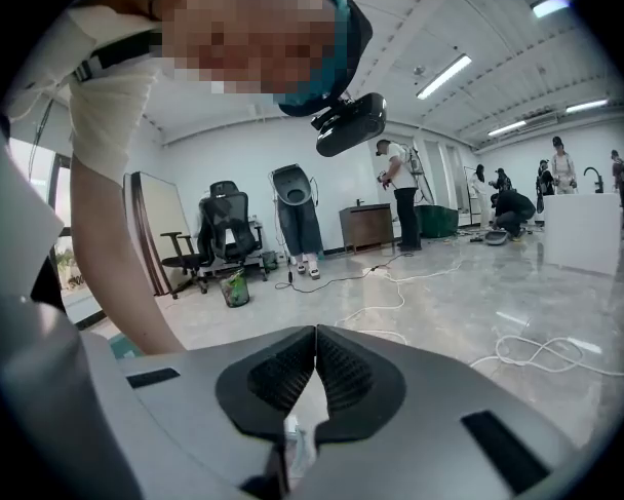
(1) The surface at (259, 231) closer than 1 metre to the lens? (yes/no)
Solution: no
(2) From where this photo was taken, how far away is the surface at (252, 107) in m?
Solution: 2.02
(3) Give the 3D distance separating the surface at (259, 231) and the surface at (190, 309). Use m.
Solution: 1.22
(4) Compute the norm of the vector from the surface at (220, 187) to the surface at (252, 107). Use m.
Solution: 1.90
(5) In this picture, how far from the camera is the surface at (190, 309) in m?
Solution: 1.15
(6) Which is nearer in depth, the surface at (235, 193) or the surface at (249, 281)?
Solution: surface at (235, 193)
